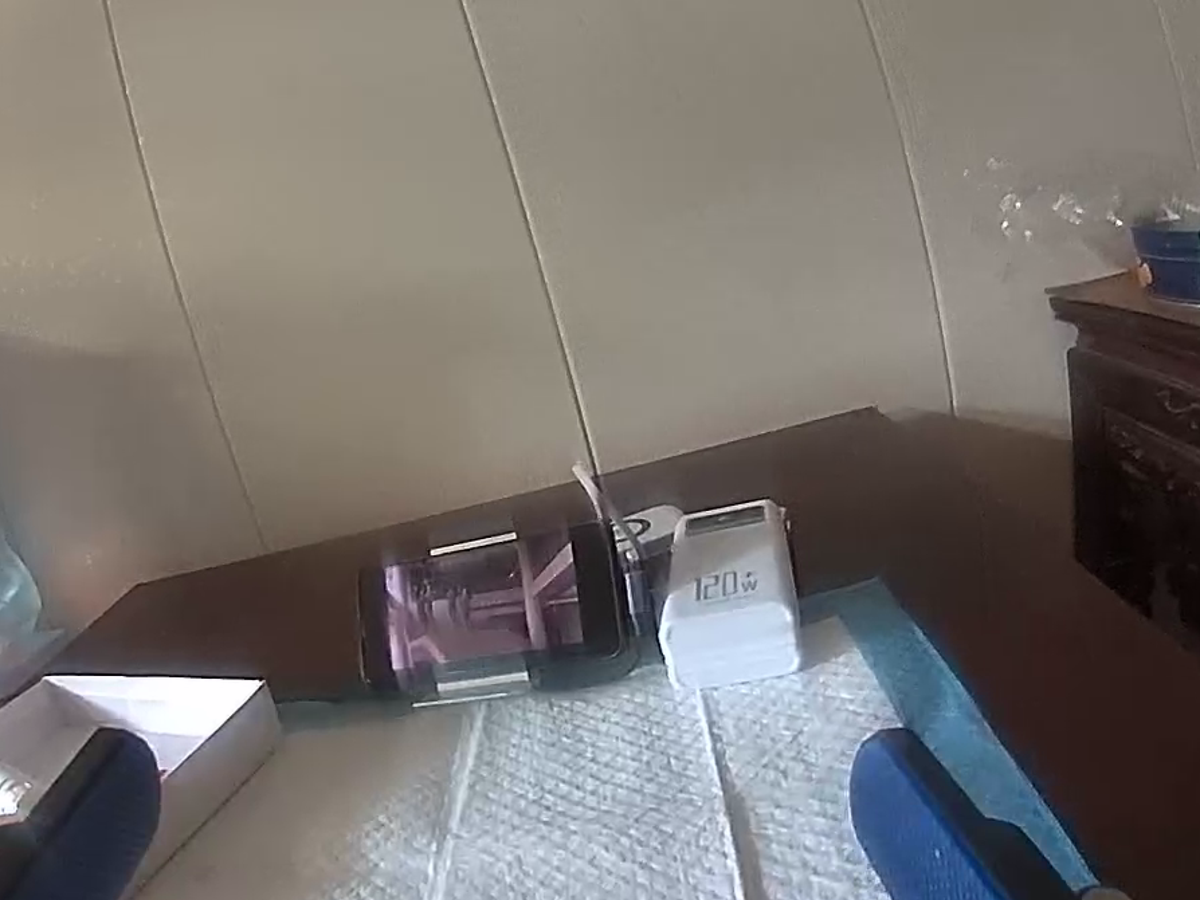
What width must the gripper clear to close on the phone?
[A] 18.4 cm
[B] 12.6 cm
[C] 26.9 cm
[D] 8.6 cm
[D] 8.6 cm

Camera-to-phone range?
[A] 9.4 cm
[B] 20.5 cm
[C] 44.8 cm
[C] 44.8 cm

